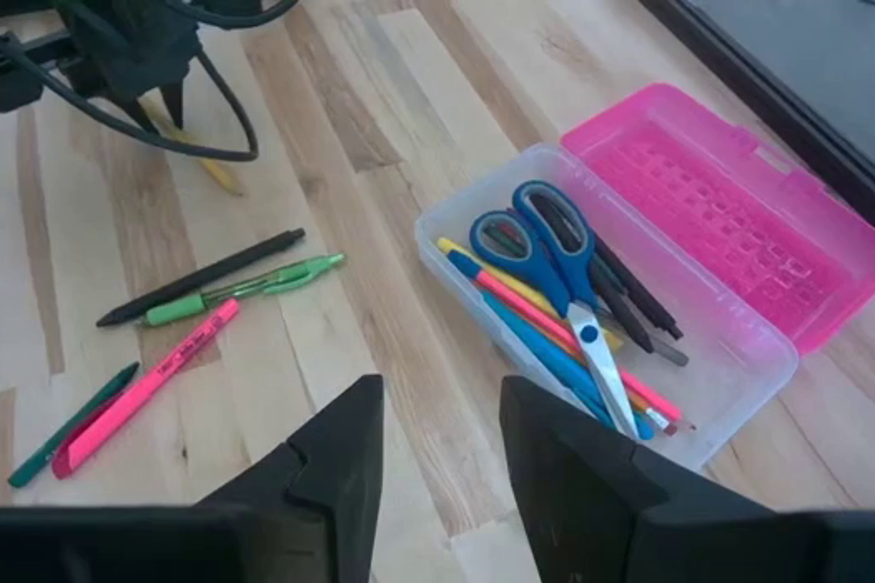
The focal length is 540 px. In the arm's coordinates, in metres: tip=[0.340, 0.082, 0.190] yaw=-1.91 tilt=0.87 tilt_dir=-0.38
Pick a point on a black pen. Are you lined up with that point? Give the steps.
Black pen: at (200, 274)
Going straight down, the gripper lands at: (391, 526)
Gap right in the picture ≈ -0.130 m
Gap up in the picture ≈ 0.154 m
Picture right, in the arm's axes = (cos(yaw), sin(yaw)) = (cos(-1.91), sin(-1.91)) = (-0.333, -0.943)
Picture up, in the arm's axes = (-sin(yaw), cos(yaw)) = (0.943, -0.333)
Move = gap right * picture right + gap up * picture up = -0.130 * (-0.333, -0.943) + 0.154 * (0.943, -0.333) = (0.189, 0.071) m
New position = tip + move = (0.340, 0.082) + (0.189, 0.071) = (0.529, 0.153) m
Distance to move = sqrt(0.189^2 + 0.071^2) = 0.202 m
Lined up (within 0.02 m)? 0.202 >= 0.02, so no
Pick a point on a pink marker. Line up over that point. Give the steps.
Pink marker: at (152, 387)
Going straight down, the gripper lands at: (391, 526)
Gap right in the picture ≈ -0.144 m
Gap up in the picture ≈ 0.073 m
Picture right, in the arm's axes = (cos(yaw), sin(yaw)) = (cos(-1.91), sin(-1.91)) = (-0.333, -0.943)
Picture up, in the arm's axes = (-sin(yaw), cos(yaw)) = (0.943, -0.333)
Move = gap right * picture right + gap up * picture up = -0.144 * (-0.333, -0.943) + 0.073 * (0.943, -0.333) = (0.117, 0.111) m
New position = tip + move = (0.340, 0.082) + (0.117, 0.111) = (0.457, 0.193) m
Distance to move = sqrt(0.117^2 + 0.111^2) = 0.161 m
Lined up already (within 0.02 m)? 0.161 >= 0.02, so no
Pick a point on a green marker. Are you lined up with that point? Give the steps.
Green marker: at (77, 423)
Going straight down, the gripper lands at: (391, 526)
Gap right in the picture ≈ -0.181 m
Gap up in the picture ≈ 0.051 m
Picture right, in the arm's axes = (cos(yaw), sin(yaw)) = (cos(-1.91), sin(-1.91)) = (-0.333, -0.943)
Picture up, in the arm's axes = (-sin(yaw), cos(yaw)) = (0.943, -0.333)
Move = gap right * picture right + gap up * picture up = -0.181 * (-0.333, -0.943) + 0.051 * (0.943, -0.333) = (0.108, 0.154) m
New position = tip + move = (0.340, 0.082) + (0.108, 0.154) = (0.448, 0.236) m
Distance to move = sqrt(0.108^2 + 0.154^2) = 0.188 m
Lined up (within 0.02 m)? 0.188 >= 0.02, so no
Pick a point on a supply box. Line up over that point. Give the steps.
Supply box: at (589, 317)
Going straight down, the gripper lands at: (391, 526)
Gap right in the picture ≈ 0.120 m
Gap up in the picture ≈ 0.119 m
Picture right, in the arm's axes = (cos(yaw), sin(yaw)) = (cos(-1.91), sin(-1.91)) = (-0.333, -0.943)
Picture up, in the arm's axes = (-sin(yaw), cos(yaw)) = (0.943, -0.333)
Move = gap right * picture right + gap up * picture up = 0.120 * (-0.333, -0.943) + 0.119 * (0.943, -0.333) = (0.072, -0.153) m
New position = tip + move = (0.340, 0.082) + (0.072, -0.153) = (0.412, -0.071) m
Distance to move = sqrt(0.072^2 + (-0.153)^2) = 0.169 m
Lined up already (within 0.02 m)? 0.169 >= 0.02, so no
